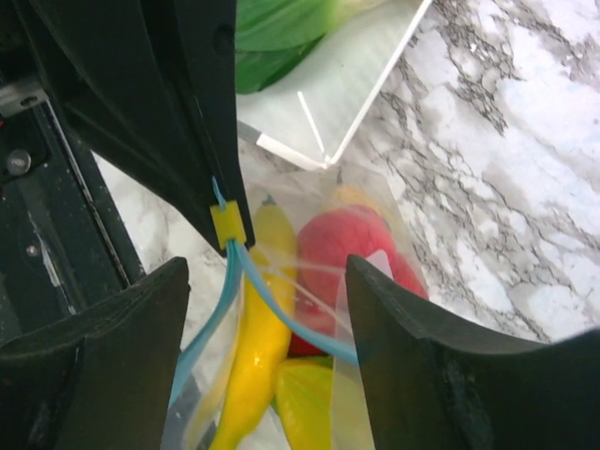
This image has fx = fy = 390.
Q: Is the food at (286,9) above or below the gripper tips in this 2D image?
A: Above
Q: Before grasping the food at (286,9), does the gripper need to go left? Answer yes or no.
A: No
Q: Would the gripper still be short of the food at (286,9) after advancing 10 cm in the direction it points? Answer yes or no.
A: Yes
